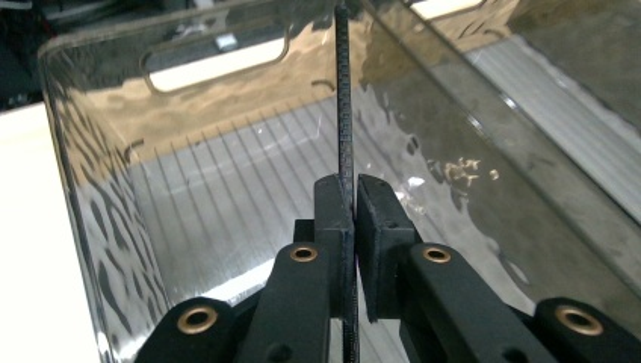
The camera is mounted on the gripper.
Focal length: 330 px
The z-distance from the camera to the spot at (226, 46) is 18.5 cm.
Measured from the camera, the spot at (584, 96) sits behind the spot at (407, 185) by 5.4 cm.
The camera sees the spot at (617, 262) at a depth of 12.9 cm.
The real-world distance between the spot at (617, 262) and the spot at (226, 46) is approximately 21.1 cm.
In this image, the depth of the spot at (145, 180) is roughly 19.7 cm.
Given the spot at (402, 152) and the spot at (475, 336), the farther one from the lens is the spot at (402, 152).
